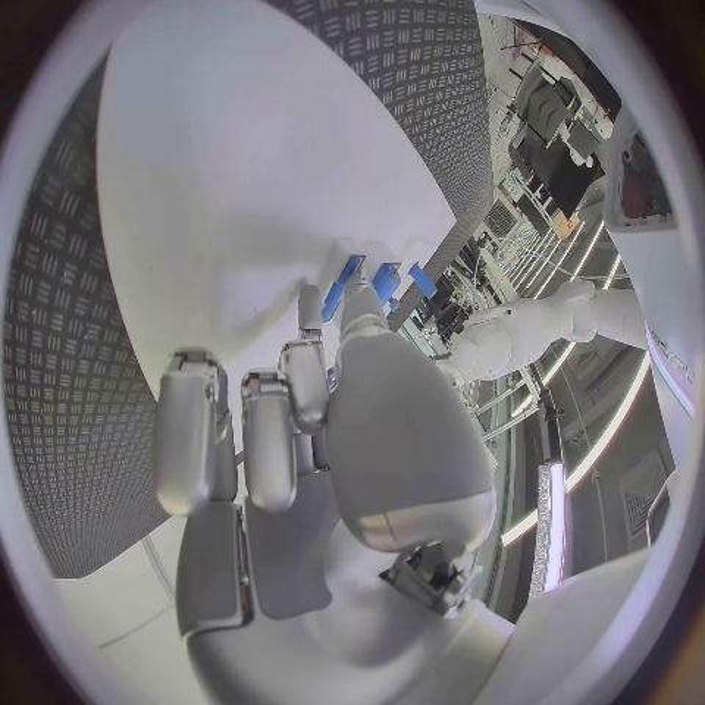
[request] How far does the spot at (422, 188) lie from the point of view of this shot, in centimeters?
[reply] 14.0 cm
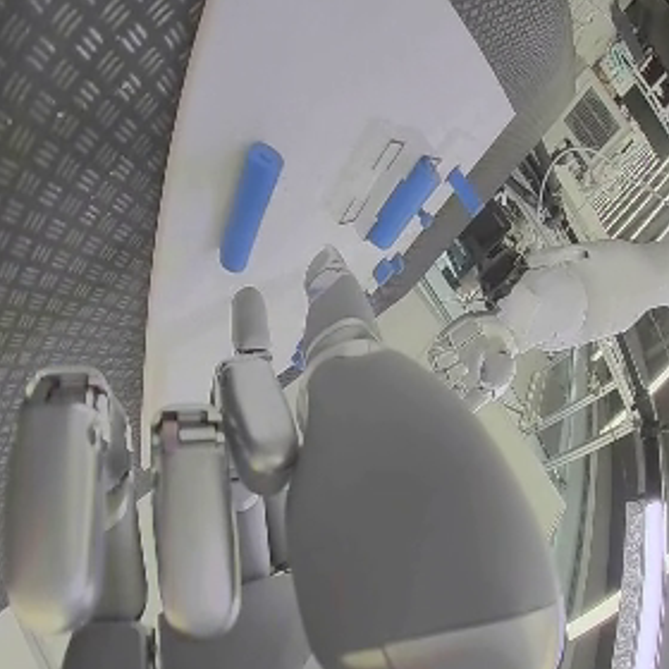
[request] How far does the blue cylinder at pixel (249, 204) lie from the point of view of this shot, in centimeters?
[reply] 12.4 cm
